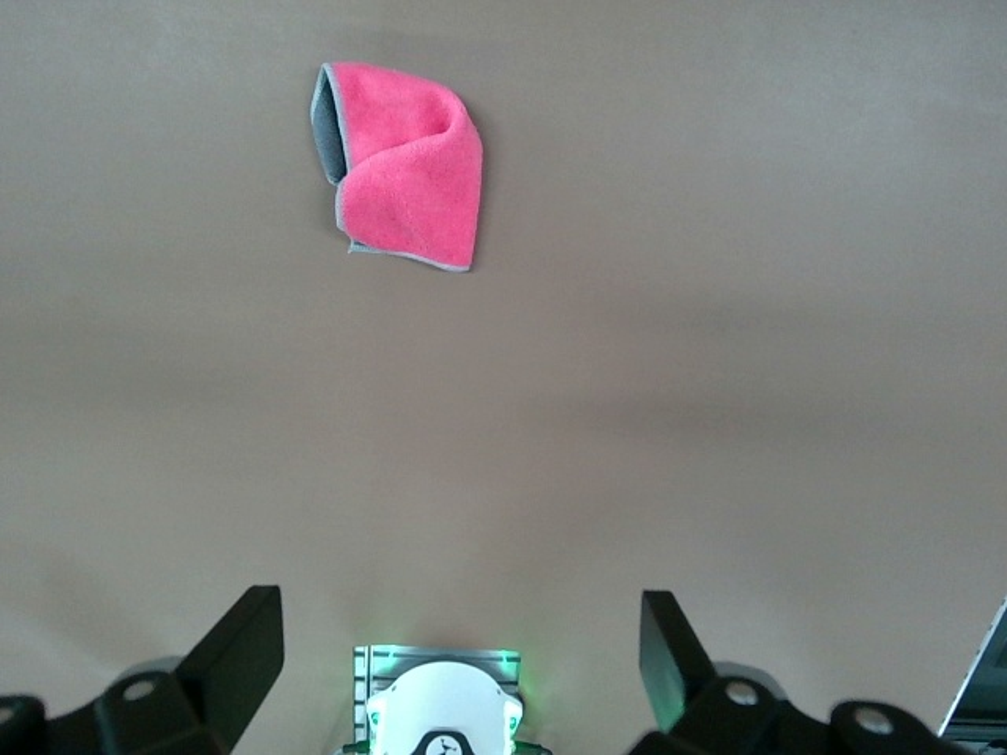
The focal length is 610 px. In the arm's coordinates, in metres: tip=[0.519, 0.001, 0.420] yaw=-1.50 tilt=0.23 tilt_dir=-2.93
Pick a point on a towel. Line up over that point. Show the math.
Towel: pixel (397, 137)
Spot straight below the gripper: (474, 290)
Error right in the image ≈ -0.059 m
Error up in the image ≈ 0.131 m
Image right, in the arm's axes = (cos(yaw), sin(yaw)) = (cos(-1.50), sin(-1.50)) = (0.071, -0.997)
Image up, in the arm's axes = (-sin(yaw), cos(yaw)) = (0.997, 0.071)
Move = error right × image right + error up × image up = -0.059 × (0.071, -0.997) + 0.131 × (0.997, 0.071) = (0.126, 0.068) m
New position = tip + move = (0.519, 0.001) + (0.126, 0.068) = (0.645, 0.069) m
Length of the move = √(0.126² + 0.068²) = 0.143 m
Lined up before the move (within 0.02 m)? 0.143 ≥ 0.02, so no
